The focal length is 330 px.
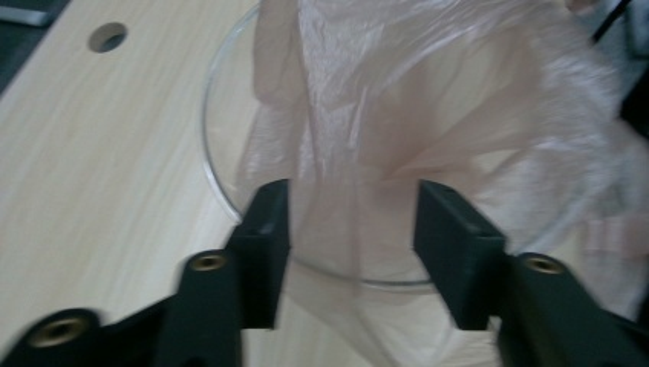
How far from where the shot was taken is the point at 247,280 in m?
0.076

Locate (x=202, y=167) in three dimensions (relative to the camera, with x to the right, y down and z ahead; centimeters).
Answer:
(-11.6, -1.6, 31.7)

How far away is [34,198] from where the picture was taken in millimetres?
323

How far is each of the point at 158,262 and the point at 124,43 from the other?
278 millimetres

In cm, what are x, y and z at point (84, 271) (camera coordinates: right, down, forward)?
(-20.9, 7.7, 28.8)

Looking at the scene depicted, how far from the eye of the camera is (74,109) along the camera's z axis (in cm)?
36.2

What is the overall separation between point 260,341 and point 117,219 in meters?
0.176

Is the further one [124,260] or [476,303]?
[124,260]

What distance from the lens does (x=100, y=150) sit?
33.7 centimetres

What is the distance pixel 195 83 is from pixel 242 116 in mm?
75

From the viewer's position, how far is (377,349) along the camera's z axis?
0.238 metres

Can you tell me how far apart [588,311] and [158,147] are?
351 mm

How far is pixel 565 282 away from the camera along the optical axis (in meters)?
0.064

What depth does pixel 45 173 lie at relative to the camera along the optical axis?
33.3 centimetres

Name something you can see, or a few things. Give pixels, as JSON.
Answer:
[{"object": "bag", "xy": [398, 113]}]

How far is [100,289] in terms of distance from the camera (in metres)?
0.280

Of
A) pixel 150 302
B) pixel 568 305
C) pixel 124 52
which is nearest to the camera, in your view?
pixel 568 305

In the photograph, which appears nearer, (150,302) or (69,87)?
(150,302)
